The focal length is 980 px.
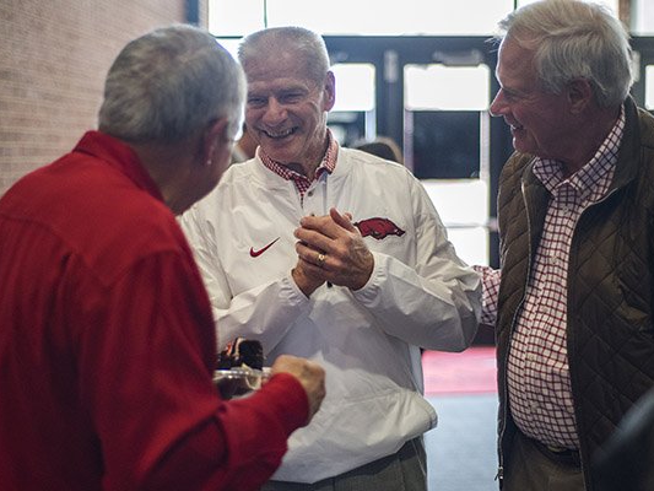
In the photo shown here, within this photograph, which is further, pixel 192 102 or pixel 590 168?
pixel 590 168

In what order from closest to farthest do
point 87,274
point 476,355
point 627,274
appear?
1. point 87,274
2. point 627,274
3. point 476,355

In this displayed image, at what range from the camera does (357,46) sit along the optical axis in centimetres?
940

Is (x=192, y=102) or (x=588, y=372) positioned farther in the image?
(x=588, y=372)

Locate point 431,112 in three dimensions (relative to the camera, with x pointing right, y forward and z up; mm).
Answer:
(1008, 9447, 1287)

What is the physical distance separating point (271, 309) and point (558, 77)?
877 millimetres

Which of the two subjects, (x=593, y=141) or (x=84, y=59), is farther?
(x=84, y=59)

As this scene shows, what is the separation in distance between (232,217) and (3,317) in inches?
37.5

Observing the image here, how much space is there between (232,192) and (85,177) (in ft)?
2.99

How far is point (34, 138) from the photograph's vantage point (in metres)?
6.10

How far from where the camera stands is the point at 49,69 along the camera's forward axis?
251 inches

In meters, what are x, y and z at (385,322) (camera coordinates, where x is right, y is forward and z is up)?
(0.14, 2.29, -0.18)

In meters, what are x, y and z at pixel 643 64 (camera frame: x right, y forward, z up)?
(3.11, 9.58, 1.78)

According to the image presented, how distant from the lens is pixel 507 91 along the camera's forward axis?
7.93 ft

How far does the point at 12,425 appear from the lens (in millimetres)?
1515

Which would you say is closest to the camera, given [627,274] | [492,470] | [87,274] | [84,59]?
[87,274]

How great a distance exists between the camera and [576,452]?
2.29 m

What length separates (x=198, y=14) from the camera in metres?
9.84

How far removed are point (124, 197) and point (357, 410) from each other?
98cm

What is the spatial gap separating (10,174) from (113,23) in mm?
2544

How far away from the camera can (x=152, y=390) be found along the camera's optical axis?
4.62 feet

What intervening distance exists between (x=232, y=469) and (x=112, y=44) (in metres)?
6.77

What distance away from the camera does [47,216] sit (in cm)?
151
